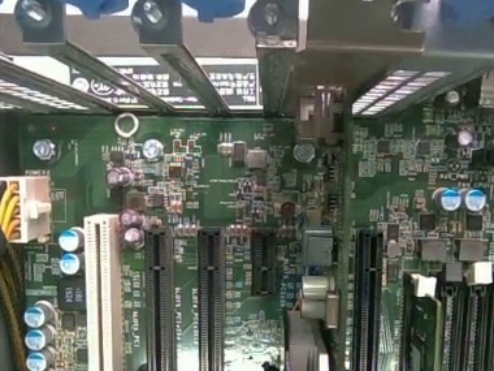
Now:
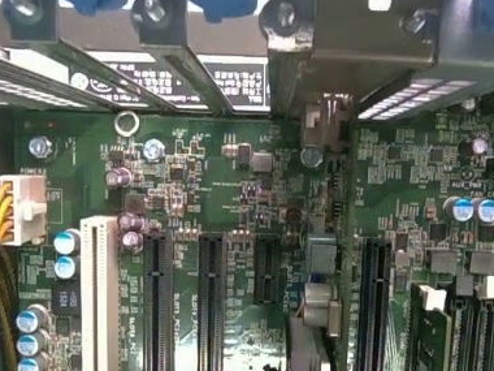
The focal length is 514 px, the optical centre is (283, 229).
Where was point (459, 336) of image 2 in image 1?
[451, 322]
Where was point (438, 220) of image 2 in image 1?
[428, 211]
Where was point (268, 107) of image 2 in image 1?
[261, 106]
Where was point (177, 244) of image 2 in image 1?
[177, 239]
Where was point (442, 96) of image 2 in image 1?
[422, 88]
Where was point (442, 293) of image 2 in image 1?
[433, 280]
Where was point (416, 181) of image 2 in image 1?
[405, 174]
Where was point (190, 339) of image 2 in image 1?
[191, 330]
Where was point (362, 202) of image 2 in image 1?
[354, 195]
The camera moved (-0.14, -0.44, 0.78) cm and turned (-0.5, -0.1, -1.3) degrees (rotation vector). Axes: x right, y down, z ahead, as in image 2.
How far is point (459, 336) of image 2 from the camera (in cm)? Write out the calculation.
In image 1: (451, 322)
Lens distortion: small
Without the rotation = (451, 322) rotated by (0.5, 0.1, 1.3) degrees = (450, 321)
Shift in y = 321 − 336 = -15 px
Pixels from centre = 321 − 229 = 92 px
Depth = (focal length × move down − pixels from centre × move ahead) / shift = (514 × (-0.44) − 92 × 0.78) / (-15) = (-226.16 − 71.76) / (-15) = -297.92 / (-15) = 19.9 cm
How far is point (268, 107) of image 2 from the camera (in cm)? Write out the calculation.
In image 1: (261, 106)
Lens distortion: small
Without the rotation = (261, 106) rotated by (0.5, 0.1, 1.3) degrees = (265, 101)
Shift in y = 101 − 107 = -6 px, too small to triangulate
Depth by eye ≈ 17.6 cm
